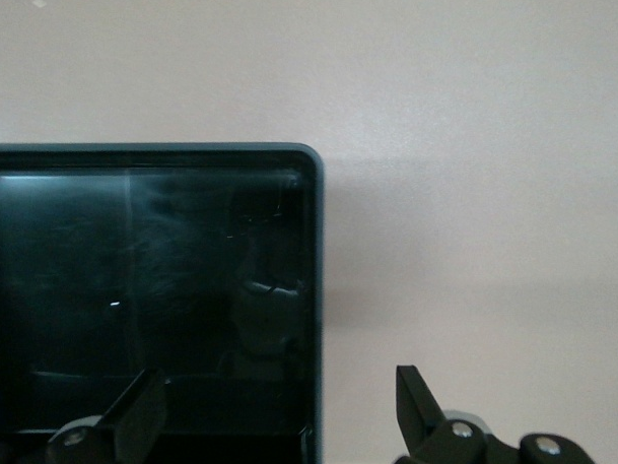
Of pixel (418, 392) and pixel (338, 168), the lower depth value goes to pixel (418, 392).
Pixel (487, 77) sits 28.5 centimeters from the camera.
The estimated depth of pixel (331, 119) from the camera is 29.1 centimeters.
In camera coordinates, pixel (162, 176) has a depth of 29.9 centimeters.
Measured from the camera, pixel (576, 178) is 29.5 centimeters away.
